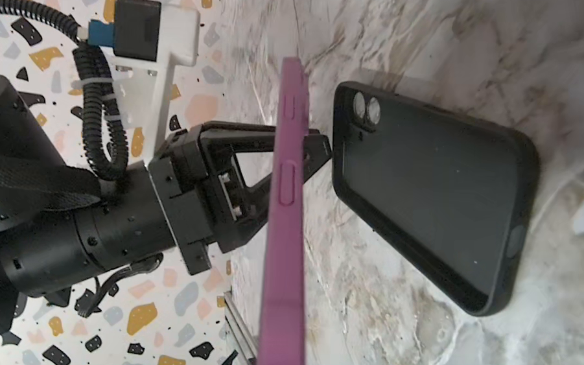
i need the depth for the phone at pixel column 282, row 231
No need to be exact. roughly 88 mm
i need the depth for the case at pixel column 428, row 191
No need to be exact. roughly 215 mm
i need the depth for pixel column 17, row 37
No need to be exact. roughly 667 mm
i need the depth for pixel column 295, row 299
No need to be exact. roughly 74 mm
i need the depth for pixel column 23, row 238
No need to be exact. roughly 250 mm
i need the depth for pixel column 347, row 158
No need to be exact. roughly 298 mm
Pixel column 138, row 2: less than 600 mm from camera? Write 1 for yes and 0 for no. 1
